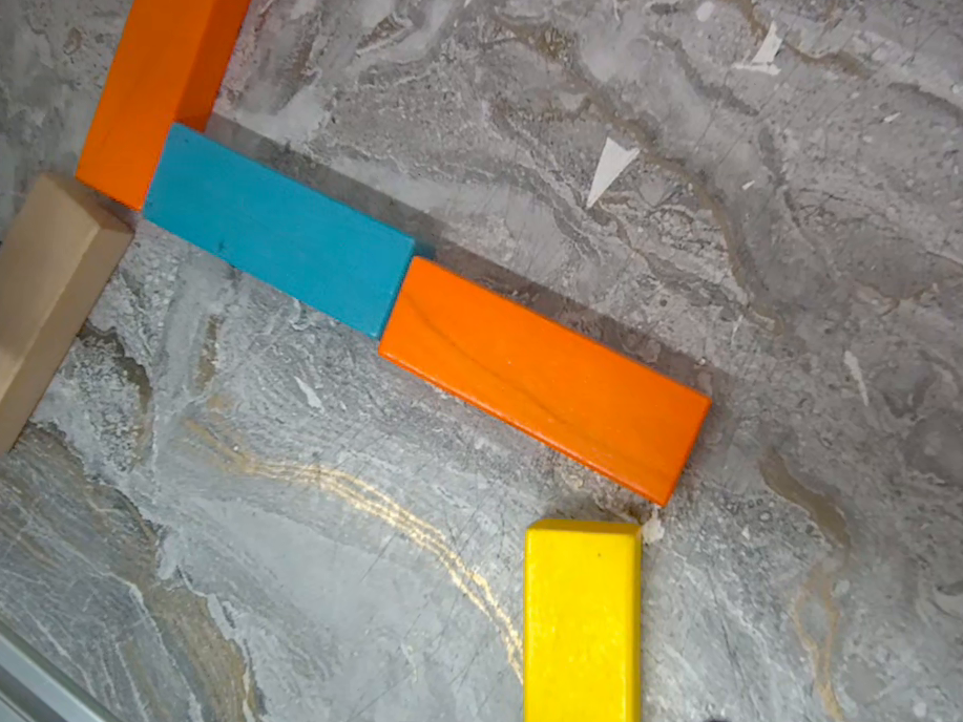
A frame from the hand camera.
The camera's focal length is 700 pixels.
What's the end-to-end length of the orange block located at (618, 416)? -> 8.9 cm or so.
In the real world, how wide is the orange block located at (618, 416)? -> Probably around 2.8 cm.
